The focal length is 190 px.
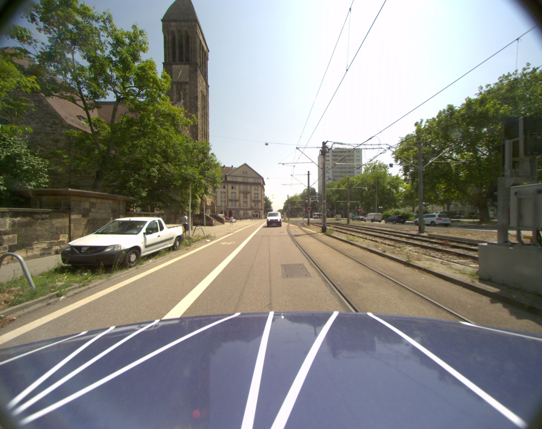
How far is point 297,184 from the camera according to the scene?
2688 centimetres

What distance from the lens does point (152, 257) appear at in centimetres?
759

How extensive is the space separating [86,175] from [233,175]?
201 feet

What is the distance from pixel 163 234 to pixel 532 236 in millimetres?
9858

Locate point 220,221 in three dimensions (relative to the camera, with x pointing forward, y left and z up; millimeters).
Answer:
(34729, 9341, -882)

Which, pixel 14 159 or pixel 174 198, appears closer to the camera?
pixel 14 159

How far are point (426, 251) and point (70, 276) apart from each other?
13.9m

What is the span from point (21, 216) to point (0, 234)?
74cm

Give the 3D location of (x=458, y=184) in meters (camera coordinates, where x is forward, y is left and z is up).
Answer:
(29.89, -29.23, 4.99)

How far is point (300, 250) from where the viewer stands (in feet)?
28.9

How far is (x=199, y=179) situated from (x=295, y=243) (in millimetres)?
6585

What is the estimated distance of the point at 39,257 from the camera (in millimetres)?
6934

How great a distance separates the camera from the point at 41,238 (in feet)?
22.9

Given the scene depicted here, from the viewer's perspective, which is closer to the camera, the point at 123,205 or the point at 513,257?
the point at 513,257

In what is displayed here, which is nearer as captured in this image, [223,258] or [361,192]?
[223,258]

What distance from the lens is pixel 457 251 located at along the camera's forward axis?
9245mm

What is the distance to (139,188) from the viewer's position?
12.7 metres

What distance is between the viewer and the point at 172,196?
49.2 ft

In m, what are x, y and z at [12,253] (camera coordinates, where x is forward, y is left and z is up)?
(6.21, 8.48, -1.21)

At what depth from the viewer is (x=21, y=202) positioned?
788 centimetres

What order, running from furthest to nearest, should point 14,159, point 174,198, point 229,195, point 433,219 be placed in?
point 229,195 → point 433,219 → point 174,198 → point 14,159

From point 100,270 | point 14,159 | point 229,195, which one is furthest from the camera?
point 229,195

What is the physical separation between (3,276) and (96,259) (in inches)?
115
